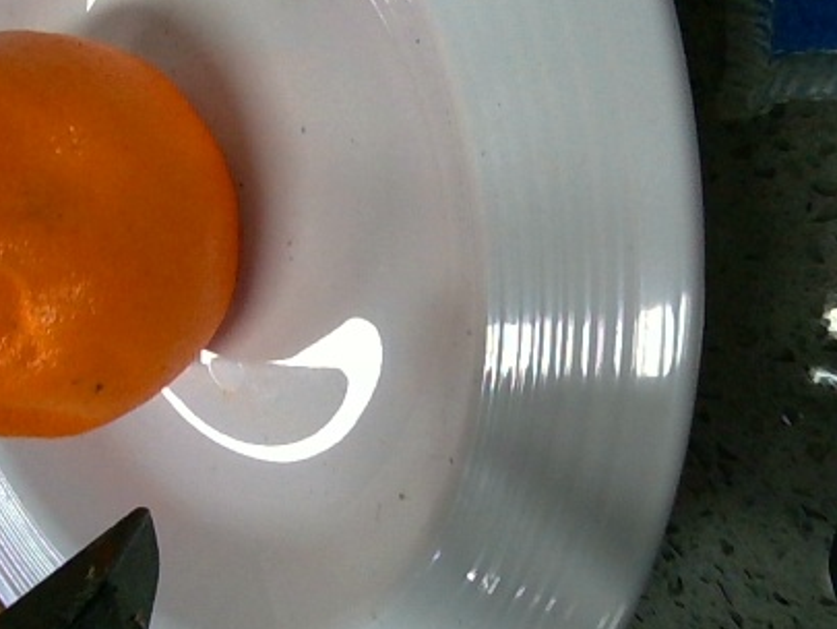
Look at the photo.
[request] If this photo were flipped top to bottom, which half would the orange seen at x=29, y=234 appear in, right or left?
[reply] left
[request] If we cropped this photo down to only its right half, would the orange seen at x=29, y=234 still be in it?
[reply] no
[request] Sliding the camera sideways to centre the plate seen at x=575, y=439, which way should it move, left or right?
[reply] right
